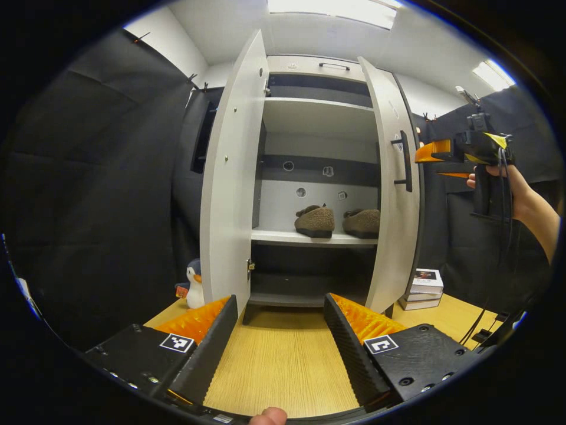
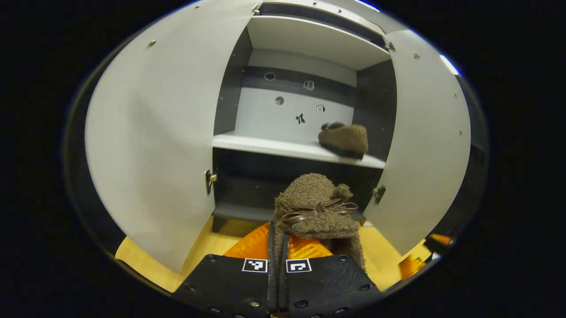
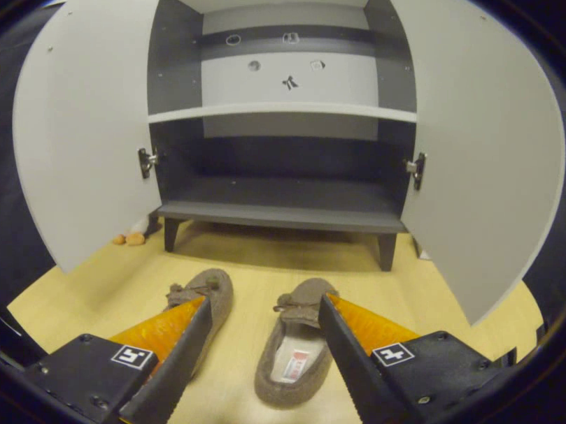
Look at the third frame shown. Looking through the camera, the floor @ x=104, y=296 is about 11.3 inches away.
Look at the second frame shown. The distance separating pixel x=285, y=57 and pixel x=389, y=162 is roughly 22.9 inches.
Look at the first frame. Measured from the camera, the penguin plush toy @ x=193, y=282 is 20.6 inches away.
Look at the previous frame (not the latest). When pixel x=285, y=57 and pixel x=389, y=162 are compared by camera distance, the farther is pixel x=285, y=57.
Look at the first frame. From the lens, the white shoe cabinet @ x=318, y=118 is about 22.9 inches away.
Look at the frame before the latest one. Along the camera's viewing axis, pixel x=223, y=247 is 12.2 inches out.
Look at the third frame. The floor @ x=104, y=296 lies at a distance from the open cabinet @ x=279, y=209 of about 15.1 inches.
